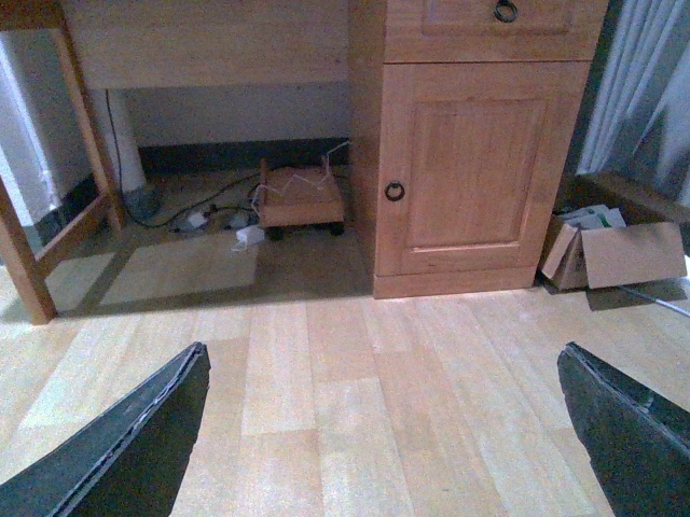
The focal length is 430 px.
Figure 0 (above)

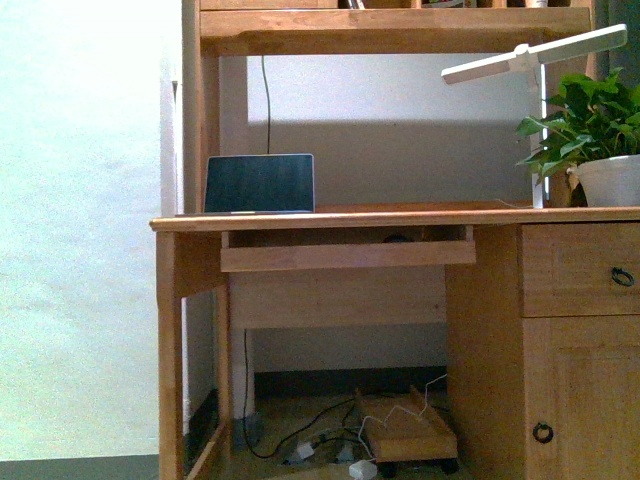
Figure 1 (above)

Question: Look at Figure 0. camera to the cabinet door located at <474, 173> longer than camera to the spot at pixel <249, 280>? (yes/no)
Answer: No.

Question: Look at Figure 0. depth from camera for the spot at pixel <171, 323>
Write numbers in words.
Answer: Ninety-eight centimetres.

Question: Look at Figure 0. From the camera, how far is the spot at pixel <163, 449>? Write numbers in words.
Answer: Eight centimetres.

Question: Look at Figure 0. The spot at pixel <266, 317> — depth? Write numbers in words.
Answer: One hundred one centimetres.

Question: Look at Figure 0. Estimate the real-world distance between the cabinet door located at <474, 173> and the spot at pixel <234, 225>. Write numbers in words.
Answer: Eighty-two centimetres.

